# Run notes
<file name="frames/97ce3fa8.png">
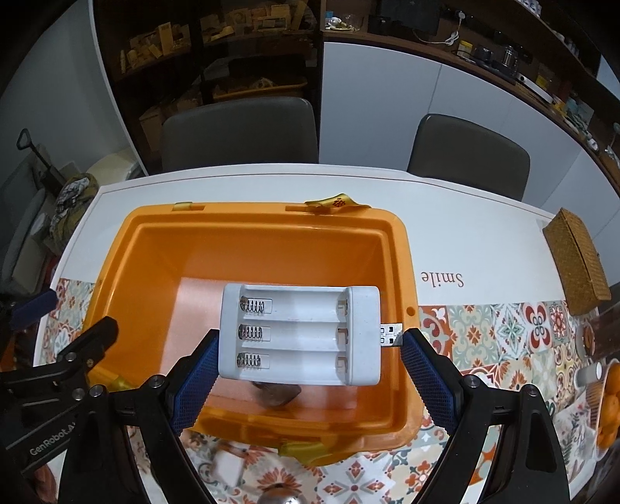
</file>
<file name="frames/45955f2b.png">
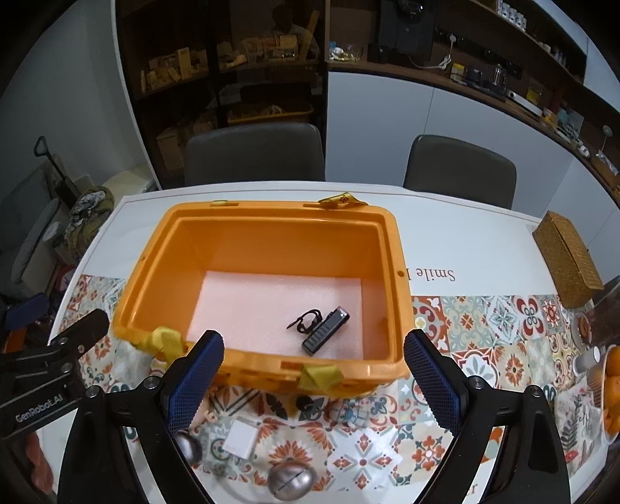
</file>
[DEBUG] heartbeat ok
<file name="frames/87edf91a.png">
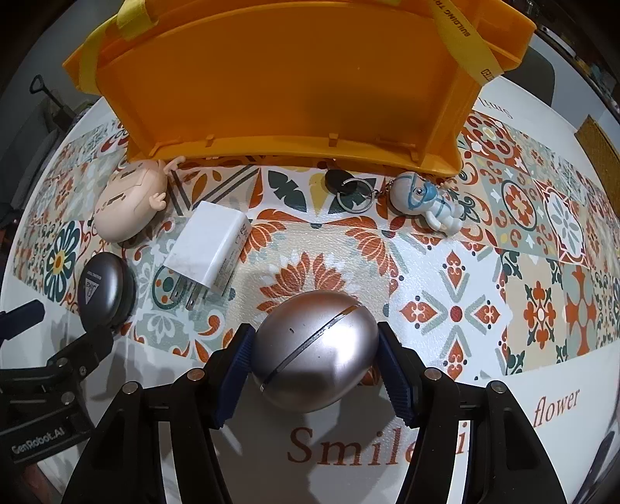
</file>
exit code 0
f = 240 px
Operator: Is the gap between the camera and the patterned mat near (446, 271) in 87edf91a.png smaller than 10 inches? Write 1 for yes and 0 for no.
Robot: 1
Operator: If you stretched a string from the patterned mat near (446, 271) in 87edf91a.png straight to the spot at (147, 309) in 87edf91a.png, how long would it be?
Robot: 7.8 inches
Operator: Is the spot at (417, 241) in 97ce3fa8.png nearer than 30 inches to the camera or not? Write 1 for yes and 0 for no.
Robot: 1
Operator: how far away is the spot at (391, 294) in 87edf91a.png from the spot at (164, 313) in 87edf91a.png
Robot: 5.5 inches
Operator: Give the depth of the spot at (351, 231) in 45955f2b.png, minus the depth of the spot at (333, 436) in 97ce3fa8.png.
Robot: 6.6 inches
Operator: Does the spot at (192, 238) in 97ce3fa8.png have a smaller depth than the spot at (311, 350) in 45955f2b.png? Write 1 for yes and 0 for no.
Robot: 1
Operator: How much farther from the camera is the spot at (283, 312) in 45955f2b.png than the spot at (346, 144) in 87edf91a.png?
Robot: 7.5 inches
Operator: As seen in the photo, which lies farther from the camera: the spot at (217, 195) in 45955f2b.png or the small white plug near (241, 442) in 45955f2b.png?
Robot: the spot at (217, 195) in 45955f2b.png
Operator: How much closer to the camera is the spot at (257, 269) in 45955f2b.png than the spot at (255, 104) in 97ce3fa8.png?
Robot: 2.2 inches
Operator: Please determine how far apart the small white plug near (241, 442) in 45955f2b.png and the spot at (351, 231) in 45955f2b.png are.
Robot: 11.5 inches
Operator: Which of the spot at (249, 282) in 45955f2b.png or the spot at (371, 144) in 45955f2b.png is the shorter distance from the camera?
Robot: the spot at (249, 282) in 45955f2b.png
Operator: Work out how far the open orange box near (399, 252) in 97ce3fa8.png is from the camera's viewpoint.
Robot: 7.4 inches
